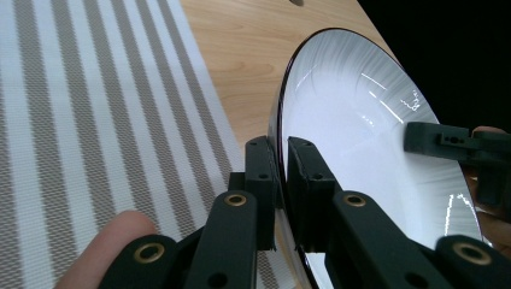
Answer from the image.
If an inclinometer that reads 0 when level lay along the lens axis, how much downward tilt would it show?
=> 48°
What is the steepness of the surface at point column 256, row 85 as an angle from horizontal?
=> 0°
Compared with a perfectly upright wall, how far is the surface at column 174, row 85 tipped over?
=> 89°
